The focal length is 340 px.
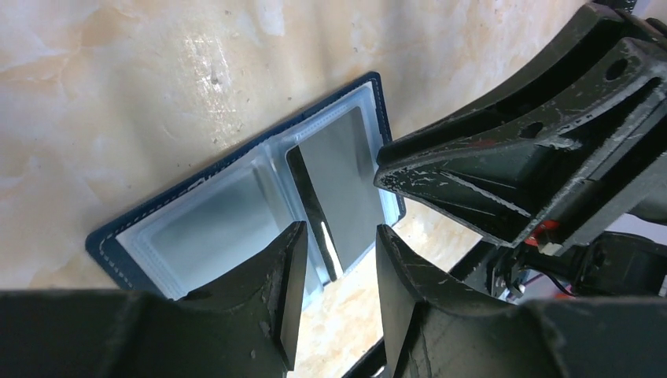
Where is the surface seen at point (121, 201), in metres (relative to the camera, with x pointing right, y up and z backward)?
(-0.080, -0.005, -0.124)

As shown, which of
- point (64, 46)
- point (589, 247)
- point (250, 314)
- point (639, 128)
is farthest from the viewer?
point (589, 247)

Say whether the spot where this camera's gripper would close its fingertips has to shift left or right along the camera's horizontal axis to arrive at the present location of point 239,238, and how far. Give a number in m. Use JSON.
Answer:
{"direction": "left", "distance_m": 0.046}

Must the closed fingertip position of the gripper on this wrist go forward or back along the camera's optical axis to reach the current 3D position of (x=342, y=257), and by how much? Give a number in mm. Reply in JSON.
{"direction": "forward", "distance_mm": 54}

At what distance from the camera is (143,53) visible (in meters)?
0.116

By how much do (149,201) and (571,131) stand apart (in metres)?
0.167

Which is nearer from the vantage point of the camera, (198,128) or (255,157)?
(198,128)

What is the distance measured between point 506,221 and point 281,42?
0.469 feet

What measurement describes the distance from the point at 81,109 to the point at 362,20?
13.2cm

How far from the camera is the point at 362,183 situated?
0.666ft

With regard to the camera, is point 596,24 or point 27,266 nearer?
point 27,266

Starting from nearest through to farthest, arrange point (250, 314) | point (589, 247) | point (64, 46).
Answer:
1. point (250, 314)
2. point (64, 46)
3. point (589, 247)

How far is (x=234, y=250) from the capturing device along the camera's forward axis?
159 mm

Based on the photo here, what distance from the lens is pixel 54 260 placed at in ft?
0.376

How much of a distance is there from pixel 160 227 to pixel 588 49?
0.630 ft

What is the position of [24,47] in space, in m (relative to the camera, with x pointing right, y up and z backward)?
(-0.090, 0.040, -0.096)

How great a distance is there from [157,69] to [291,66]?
57 millimetres

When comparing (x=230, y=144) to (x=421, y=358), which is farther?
(x=230, y=144)

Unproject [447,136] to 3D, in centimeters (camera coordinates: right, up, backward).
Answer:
(5.7, 2.7, -17.6)

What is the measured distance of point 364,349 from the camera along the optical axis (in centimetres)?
26.8

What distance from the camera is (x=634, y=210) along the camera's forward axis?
0.157 meters

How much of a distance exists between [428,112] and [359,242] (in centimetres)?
10.3

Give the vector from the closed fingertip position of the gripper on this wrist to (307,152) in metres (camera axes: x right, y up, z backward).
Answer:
(-0.016, 0.038, -0.022)

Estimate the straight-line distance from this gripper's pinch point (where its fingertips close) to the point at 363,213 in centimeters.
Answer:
6.3

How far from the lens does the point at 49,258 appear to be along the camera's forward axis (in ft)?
0.373

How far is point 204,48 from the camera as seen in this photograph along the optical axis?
0.421ft

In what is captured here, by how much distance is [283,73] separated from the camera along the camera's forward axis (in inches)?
6.05
